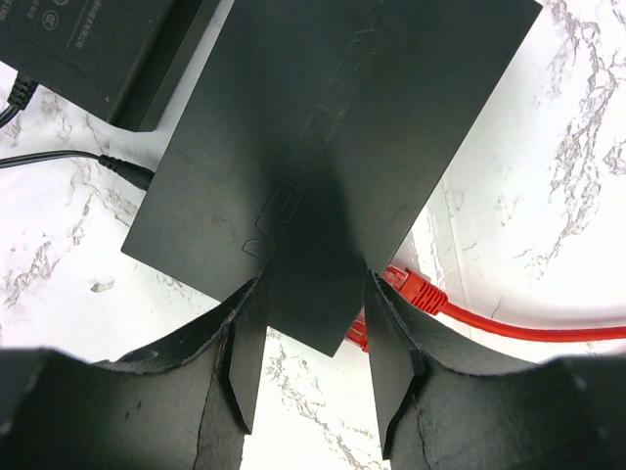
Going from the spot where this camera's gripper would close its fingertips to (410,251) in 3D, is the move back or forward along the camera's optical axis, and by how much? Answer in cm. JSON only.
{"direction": "forward", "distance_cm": 3.2}

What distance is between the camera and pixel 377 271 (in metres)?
0.157

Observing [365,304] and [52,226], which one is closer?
[365,304]

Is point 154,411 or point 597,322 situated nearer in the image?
point 154,411

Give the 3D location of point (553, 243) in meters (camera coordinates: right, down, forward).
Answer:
(0.112, 0.003, 0.181)

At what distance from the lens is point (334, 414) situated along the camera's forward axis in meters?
0.200

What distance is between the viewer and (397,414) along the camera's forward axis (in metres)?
0.091

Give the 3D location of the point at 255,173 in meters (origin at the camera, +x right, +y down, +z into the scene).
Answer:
(-0.024, -0.024, 0.149)

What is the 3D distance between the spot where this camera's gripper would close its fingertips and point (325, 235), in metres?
0.020

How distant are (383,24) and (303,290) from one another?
105 mm

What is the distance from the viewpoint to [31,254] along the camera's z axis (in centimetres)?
18.0

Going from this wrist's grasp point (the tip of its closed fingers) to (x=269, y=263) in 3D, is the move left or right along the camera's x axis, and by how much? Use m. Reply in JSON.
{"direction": "left", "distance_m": 0.018}

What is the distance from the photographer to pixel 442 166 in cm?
14.9

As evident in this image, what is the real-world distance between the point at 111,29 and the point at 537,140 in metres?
0.176

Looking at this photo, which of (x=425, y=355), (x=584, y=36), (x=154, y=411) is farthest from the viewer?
(x=584, y=36)

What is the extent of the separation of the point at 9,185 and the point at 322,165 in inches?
5.73

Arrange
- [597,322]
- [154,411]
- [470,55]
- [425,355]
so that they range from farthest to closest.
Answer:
[597,322], [470,55], [425,355], [154,411]

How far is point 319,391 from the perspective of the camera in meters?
0.197

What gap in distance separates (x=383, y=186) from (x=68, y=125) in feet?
0.462

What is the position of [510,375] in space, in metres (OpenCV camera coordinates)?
(0.021, 0.015, 0.042)

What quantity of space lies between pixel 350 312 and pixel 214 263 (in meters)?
0.059

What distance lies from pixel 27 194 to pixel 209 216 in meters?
0.094

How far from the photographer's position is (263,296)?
0.137 meters

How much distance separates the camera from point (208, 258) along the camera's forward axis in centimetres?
15.6

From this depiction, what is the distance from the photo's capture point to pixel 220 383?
77 mm

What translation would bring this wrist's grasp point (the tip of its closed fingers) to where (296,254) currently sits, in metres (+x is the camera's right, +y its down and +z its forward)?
(-0.007, -0.012, 0.006)

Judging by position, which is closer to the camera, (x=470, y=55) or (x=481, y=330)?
(x=470, y=55)
